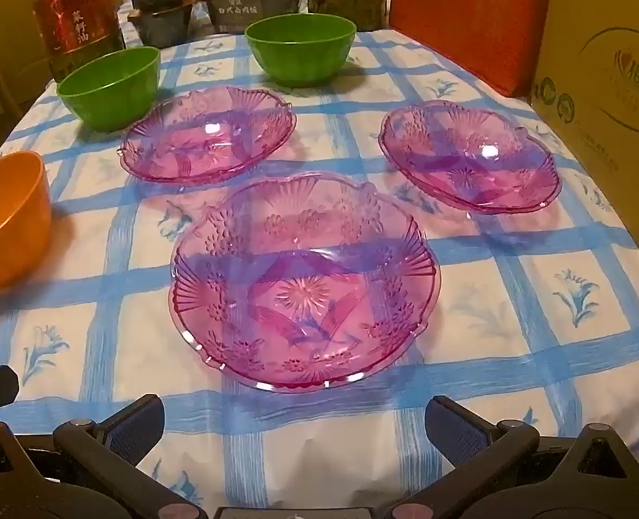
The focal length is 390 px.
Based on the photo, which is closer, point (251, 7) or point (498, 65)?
point (498, 65)

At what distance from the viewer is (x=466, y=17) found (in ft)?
1.672

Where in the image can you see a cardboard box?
(638,93)

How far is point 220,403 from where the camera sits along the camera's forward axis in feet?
0.772

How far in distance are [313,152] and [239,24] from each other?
17.59 inches

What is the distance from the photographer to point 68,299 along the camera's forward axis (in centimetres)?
28.8

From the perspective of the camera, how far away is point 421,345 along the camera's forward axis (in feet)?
0.857

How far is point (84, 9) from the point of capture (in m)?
0.506

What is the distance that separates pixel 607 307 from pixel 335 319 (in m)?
0.236

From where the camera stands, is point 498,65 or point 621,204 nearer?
point 621,204

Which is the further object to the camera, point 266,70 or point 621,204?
point 266,70

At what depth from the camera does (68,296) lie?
0.950ft

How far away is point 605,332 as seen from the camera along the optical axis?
0.259 metres

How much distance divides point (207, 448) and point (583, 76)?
0.543m

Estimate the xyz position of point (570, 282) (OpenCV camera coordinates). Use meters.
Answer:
(0.215, 0.014, 0.293)

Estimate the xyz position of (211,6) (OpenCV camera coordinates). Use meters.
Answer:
(-0.196, -0.495, 0.638)

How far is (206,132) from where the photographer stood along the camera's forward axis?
1.421 ft

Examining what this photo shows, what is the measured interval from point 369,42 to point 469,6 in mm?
193
